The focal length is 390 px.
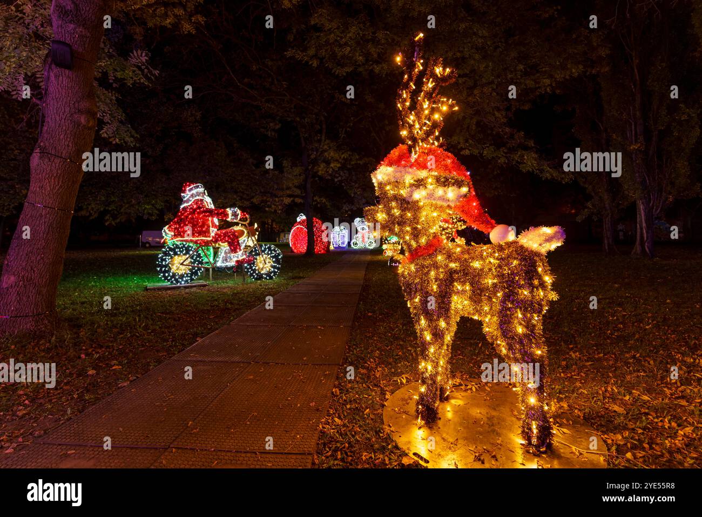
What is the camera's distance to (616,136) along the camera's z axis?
766 inches

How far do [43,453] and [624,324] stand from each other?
834cm

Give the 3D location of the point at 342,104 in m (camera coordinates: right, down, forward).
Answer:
(-0.44, -8.06, 20.56)

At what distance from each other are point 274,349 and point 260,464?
9.48 ft

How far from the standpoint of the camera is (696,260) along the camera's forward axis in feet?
60.0

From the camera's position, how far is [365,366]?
515 centimetres

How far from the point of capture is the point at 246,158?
24125mm

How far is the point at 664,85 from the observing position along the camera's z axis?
59.1 feet

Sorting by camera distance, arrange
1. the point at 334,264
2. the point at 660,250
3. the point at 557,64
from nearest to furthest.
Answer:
1. the point at 557,64
2. the point at 334,264
3. the point at 660,250

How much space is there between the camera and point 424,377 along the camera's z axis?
3645 millimetres

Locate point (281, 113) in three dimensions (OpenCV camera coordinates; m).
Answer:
(-2.94, -6.11, 16.52)

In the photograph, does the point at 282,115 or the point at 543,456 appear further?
the point at 282,115

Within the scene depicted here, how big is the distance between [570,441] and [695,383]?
2.44m

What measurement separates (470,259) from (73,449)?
11.8ft

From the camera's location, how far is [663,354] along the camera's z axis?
544 cm

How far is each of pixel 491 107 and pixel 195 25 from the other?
963 cm

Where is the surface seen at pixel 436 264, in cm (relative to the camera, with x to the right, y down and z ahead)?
(77, 5, 353)

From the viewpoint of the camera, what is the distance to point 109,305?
8609 mm

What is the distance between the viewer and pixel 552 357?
5.40 metres

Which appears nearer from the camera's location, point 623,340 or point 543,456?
point 543,456

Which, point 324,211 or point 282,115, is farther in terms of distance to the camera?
point 324,211

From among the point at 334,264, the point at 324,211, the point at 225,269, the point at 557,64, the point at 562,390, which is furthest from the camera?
the point at 324,211
